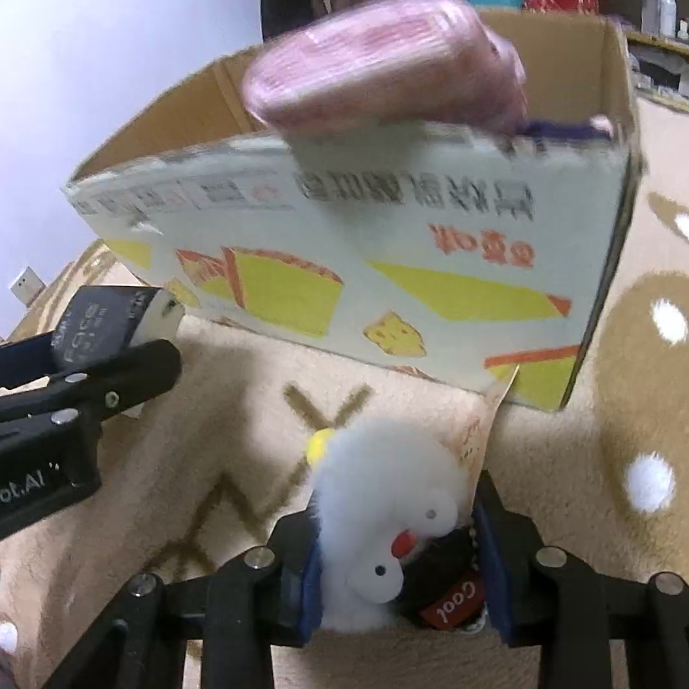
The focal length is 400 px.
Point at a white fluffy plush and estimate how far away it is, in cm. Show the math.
Pixel: (386, 480)
Endpoints: (319, 528), (458, 519)
Size in pixels = √((458 - 319)² + (528 - 519)²) = 139 px
Actual size ≈ 3.4 cm
Distance from the camera = focal length × actual size / size in pixels = 400 × 3.4 / 139 = 9.8 cm
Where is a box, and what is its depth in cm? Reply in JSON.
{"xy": [444, 253], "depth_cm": 9.6}
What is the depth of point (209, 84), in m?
0.19
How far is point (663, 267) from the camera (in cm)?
17.2
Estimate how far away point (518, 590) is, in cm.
7.1
